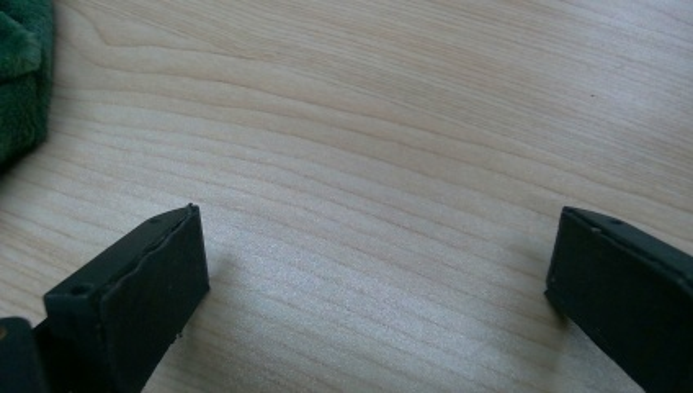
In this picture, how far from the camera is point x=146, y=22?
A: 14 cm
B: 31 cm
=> A
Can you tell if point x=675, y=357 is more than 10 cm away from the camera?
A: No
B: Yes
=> A
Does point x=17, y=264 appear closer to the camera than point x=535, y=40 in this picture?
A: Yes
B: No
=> A
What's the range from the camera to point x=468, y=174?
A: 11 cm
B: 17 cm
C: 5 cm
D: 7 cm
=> A
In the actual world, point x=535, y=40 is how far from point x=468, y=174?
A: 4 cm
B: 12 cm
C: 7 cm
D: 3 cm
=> C
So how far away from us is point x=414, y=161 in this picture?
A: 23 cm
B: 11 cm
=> B
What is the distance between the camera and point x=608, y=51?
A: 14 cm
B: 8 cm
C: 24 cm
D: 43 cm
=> A
